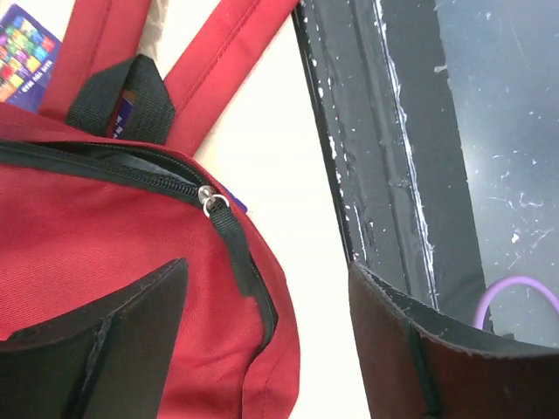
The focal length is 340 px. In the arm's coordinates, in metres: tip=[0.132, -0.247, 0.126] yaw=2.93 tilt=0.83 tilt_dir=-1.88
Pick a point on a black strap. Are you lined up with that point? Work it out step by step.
Black strap: at (136, 76)
Spot straight below the gripper: (260, 251)
Offset right in the image: about -0.079 m
Offset up in the image: about 0.110 m
Image right, in the arm's axes = (cos(yaw), sin(yaw)) = (cos(2.93), sin(2.93)) = (-0.978, 0.210)
Image up, in the arm's axes = (-sin(yaw), cos(yaw)) = (-0.210, -0.978)
Move = offset right * image right + offset up * image up = -0.079 * (-0.978, 0.210) + 0.110 * (-0.210, -0.978) = (0.054, -0.124) m
Target = tip + move = (0.132, -0.247) + (0.054, -0.124) = (0.186, -0.371) m
Length of the move = sqrt(0.054^2 + (-0.124)^2) = 0.135 m
Lined up (within 0.02 m)? 0.135 >= 0.02, so no
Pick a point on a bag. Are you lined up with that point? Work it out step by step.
Bag: at (101, 213)
Spot straight below the gripper: (260, 251)
Offset right in the image: about -0.089 m
Offset up in the image: about 0.023 m
Image right, in the arm's axes = (cos(yaw), sin(yaw)) = (cos(2.93), sin(2.93)) = (-0.978, 0.210)
Image up, in the arm's axes = (-sin(yaw), cos(yaw)) = (-0.210, -0.978)
Move = offset right * image right + offset up * image up = -0.089 * (-0.978, 0.210) + 0.023 * (-0.210, -0.978) = (0.082, -0.041) m
Target = tip + move = (0.132, -0.247) + (0.082, -0.041) = (0.214, -0.288) m
Length of the move = sqrt(0.082^2 + (-0.041)^2) = 0.092 m
Lined up (within 0.02 m)? 0.092 >= 0.02, so no
